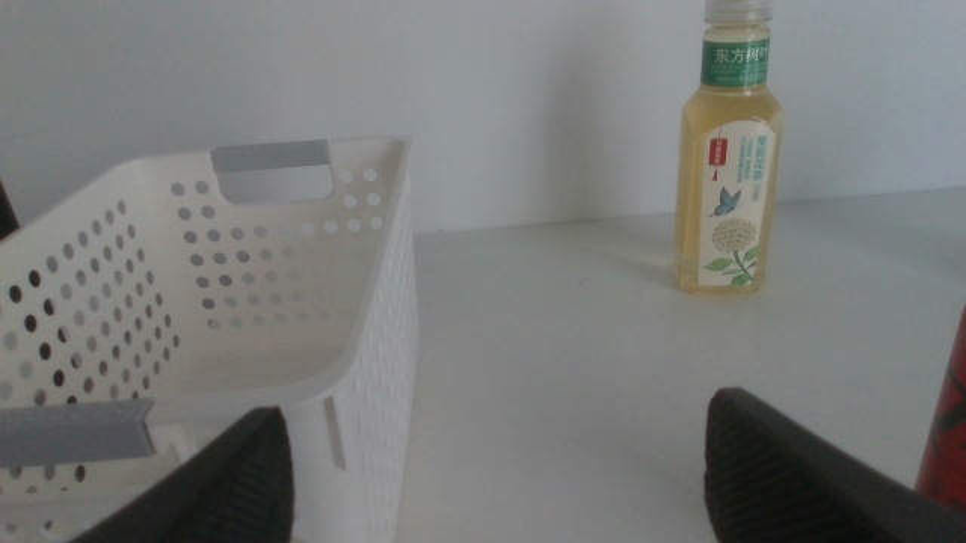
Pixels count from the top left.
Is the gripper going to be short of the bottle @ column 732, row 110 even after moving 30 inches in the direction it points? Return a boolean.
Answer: False
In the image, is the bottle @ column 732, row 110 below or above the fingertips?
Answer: The bottle @ column 732, row 110 appears above the fingertips in the image.
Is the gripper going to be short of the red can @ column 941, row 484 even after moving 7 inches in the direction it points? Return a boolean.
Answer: False
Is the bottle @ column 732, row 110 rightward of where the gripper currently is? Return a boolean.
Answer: True
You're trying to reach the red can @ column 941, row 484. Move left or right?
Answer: To reach the red can @ column 941, row 484, the hand has to go right.
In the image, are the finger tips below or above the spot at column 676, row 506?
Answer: In the image, the finger tips are above the spot at column 676, row 506.
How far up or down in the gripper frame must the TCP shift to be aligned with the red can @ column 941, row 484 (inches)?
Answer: Viewed through the wrist-mounted camera, the red can @ column 941, row 484 is displaced vertically from the gripper's boresight by 3.5 inches down.
